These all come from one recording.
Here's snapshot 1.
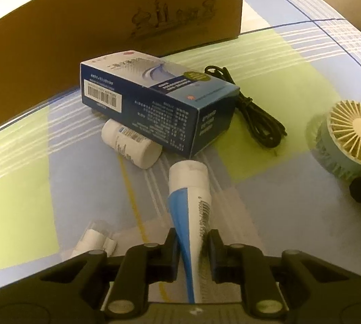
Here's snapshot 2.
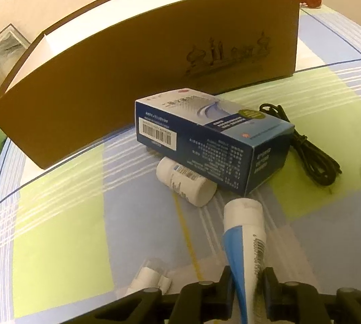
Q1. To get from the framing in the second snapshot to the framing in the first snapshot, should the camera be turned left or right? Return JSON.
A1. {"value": "right"}

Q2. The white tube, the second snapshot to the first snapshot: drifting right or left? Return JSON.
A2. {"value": "left"}

